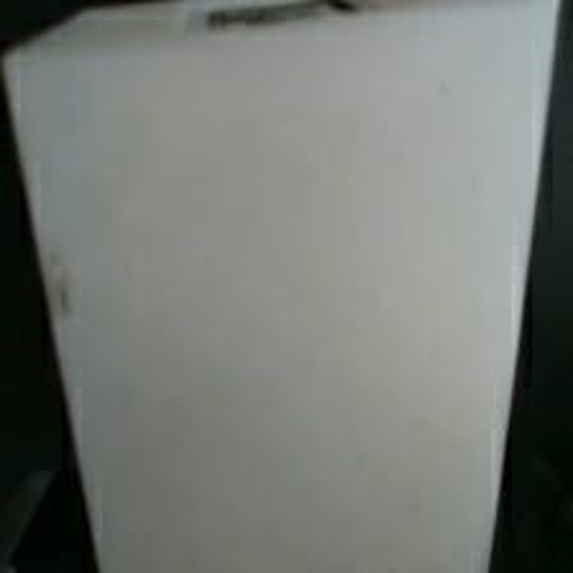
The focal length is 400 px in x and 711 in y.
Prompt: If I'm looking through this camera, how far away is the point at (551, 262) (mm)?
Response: 333 mm.

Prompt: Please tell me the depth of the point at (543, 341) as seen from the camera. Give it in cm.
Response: 35 cm.

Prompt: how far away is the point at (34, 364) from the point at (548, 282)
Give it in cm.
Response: 37 cm.

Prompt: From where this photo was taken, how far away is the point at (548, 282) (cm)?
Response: 34 cm.

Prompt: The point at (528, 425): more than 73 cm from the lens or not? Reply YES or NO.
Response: NO.

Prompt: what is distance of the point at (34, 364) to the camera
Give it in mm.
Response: 208 mm.

